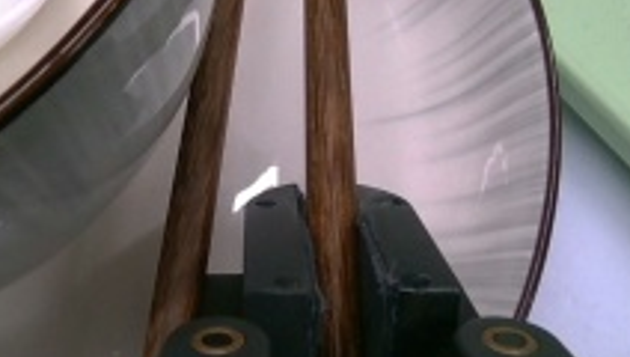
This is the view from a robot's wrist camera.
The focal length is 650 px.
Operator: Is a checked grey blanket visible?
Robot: No.
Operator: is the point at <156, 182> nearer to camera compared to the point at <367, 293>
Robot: No.
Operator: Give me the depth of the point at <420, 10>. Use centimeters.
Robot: 13.1 centimeters.
